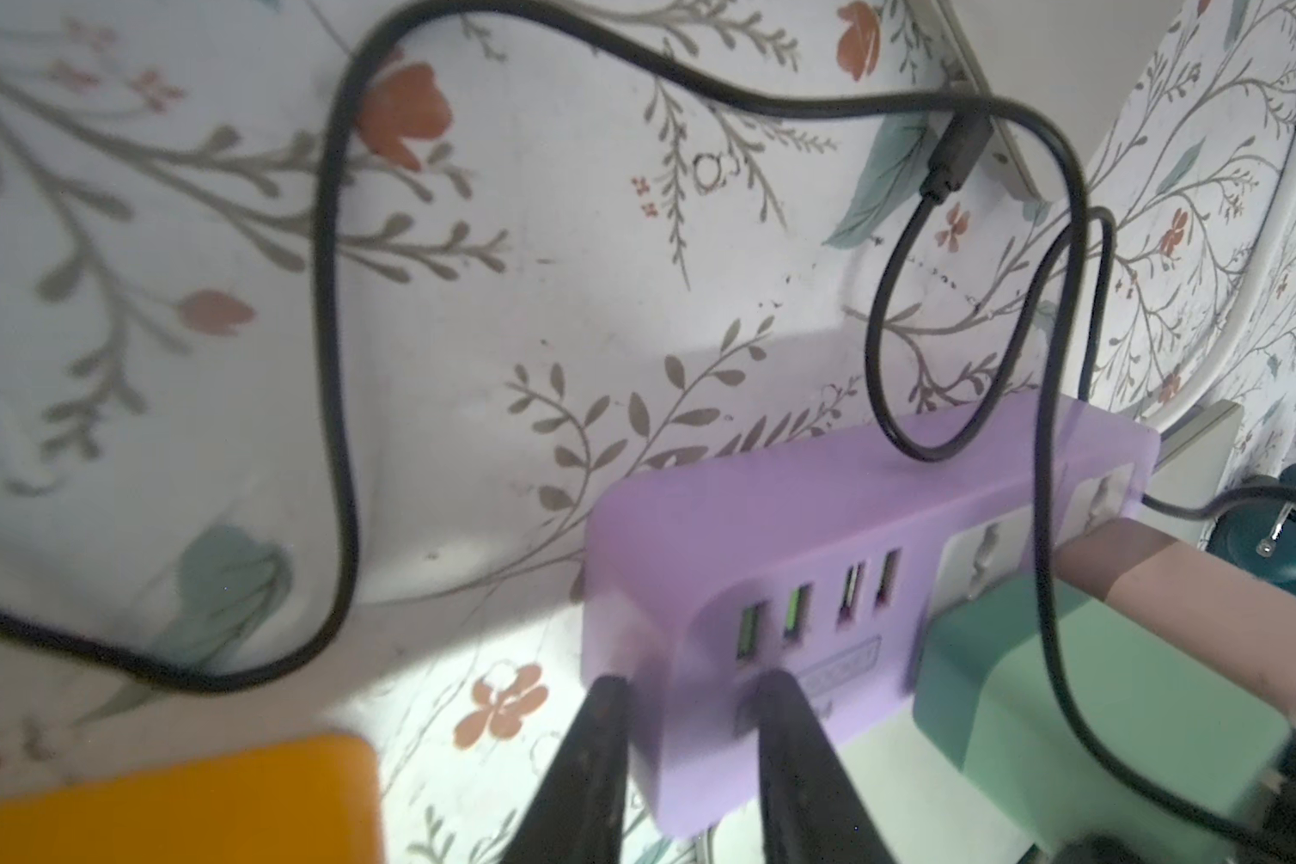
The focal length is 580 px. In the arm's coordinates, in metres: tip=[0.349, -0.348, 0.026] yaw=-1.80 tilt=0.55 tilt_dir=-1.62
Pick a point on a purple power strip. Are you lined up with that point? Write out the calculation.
Purple power strip: at (732, 533)
Going straight down, the gripper lands at: (709, 703)
Gap right in the picture ≈ 0.006 m
Gap up in the picture ≈ 0.027 m
Picture right, in the arm's axes = (cos(yaw), sin(yaw)) = (cos(-1.80), sin(-1.80)) = (-0.227, -0.974)
Picture up, in the arm's axes = (-sin(yaw), cos(yaw)) = (0.974, -0.227)
Move = gap right · picture right + gap up · picture up = 0.006 · (-0.227, -0.974) + 0.027 · (0.974, -0.227) = (0.025, -0.012) m
New position = tip + move = (0.349, -0.348) + (0.025, -0.012) = (0.374, -0.360) m
Distance to move = √(0.025² + (-0.012)²) = 0.028 m
Lined up (within 0.02 m)? 0.028 ≥ 0.02, so no
